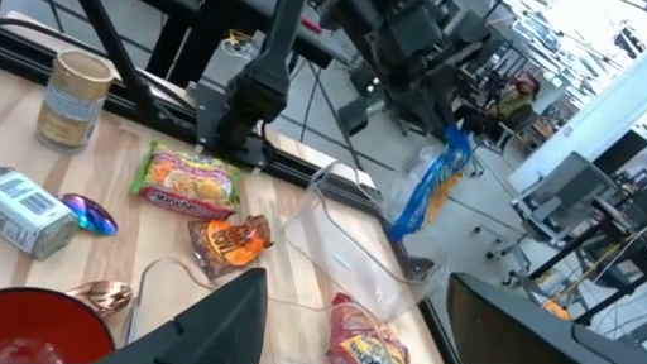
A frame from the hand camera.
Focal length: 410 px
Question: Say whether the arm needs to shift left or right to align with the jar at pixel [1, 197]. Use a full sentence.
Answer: With the gripper as reference, the jar at pixel [1, 197] sits to the left.

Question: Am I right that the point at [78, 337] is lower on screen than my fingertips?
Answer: Yes.

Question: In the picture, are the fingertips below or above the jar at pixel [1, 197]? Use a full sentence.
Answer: The fingertips appear below the jar at pixel [1, 197] in the picture.

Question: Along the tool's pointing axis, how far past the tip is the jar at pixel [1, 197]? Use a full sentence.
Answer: Looking down the gripper's axis, the fingertips are behind the jar at pixel [1, 197] by 25.2 cm.

